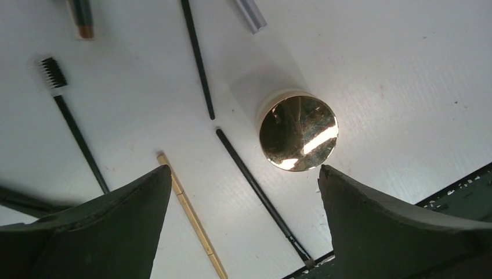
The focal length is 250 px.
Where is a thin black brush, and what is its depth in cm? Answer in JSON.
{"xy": [261, 197], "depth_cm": 23.7}
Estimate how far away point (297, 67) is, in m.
0.203
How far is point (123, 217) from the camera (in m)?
0.092
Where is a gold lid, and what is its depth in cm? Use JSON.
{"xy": [297, 132], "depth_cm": 17.0}
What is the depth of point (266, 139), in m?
0.172
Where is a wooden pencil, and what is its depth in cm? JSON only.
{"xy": [190, 214], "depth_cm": 24.2}
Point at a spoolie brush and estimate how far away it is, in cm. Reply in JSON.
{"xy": [69, 117], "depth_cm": 21.0}
